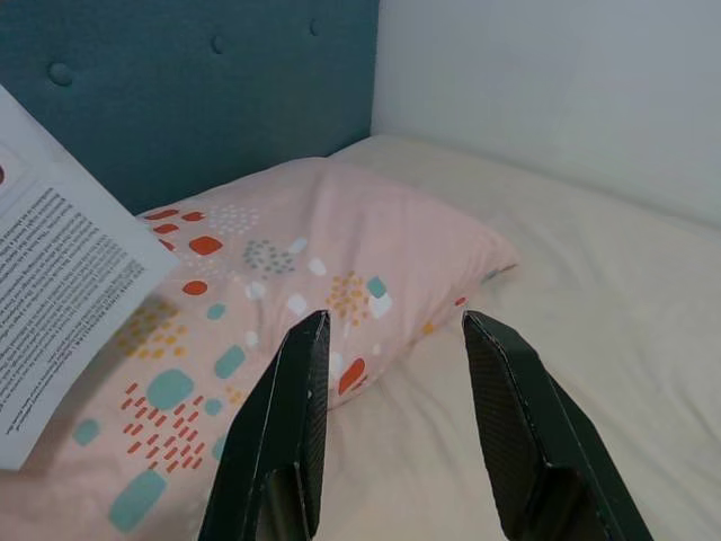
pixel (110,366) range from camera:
34.1 cm.
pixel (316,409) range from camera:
8.4 cm.
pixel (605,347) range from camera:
55.0 cm.
